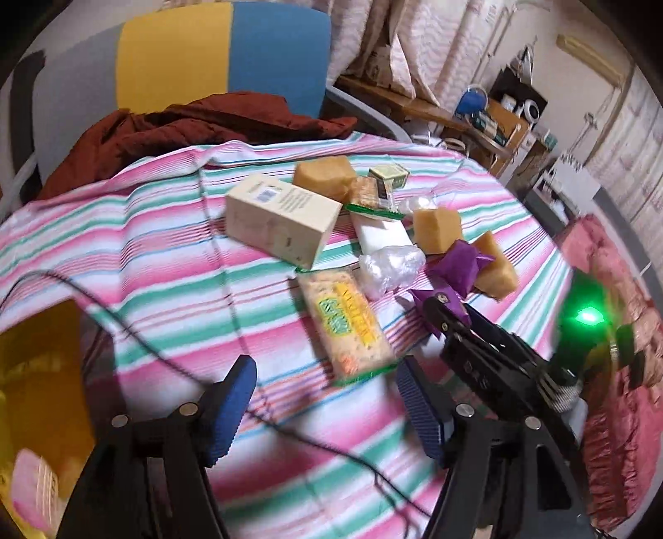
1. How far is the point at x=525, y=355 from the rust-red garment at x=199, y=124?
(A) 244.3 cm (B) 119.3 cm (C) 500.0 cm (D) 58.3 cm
(D)
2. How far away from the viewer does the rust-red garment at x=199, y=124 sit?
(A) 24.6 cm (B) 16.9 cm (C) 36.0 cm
(C)
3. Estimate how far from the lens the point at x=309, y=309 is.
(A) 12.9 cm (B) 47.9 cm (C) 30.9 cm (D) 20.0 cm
(D)
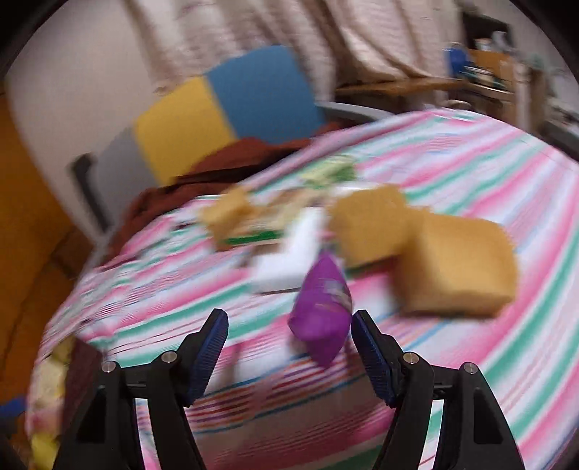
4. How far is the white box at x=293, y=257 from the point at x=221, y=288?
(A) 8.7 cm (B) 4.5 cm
(A)
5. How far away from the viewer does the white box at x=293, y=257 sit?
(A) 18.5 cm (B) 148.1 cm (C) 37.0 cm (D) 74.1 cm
(A)
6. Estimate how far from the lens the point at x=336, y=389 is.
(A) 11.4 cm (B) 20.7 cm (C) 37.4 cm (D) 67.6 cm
(A)
